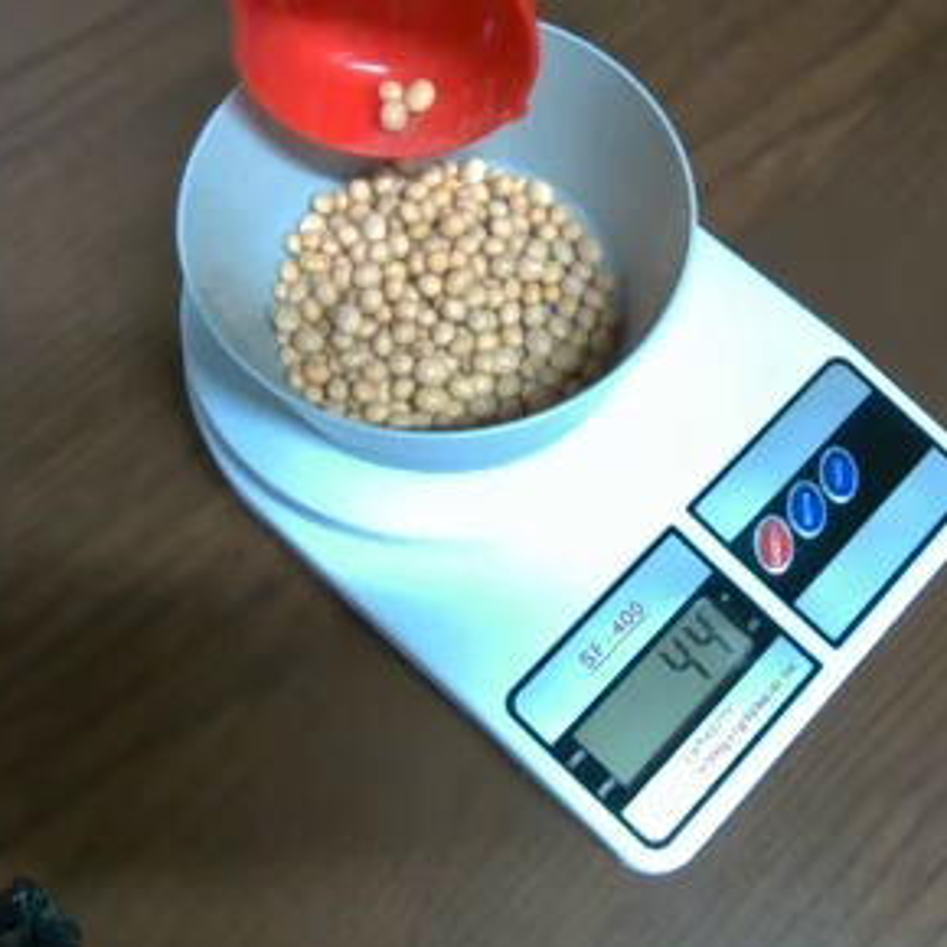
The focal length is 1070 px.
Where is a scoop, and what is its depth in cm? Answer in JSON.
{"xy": [475, 60], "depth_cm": 23.8}
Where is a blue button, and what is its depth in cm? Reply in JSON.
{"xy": [837, 462], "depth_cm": 29.9}
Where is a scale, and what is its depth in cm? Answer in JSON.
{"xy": [641, 586], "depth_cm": 28.4}
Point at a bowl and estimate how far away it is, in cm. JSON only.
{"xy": [595, 145], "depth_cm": 27.8}
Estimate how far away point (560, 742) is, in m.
0.271
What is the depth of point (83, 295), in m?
0.331
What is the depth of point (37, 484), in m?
0.310
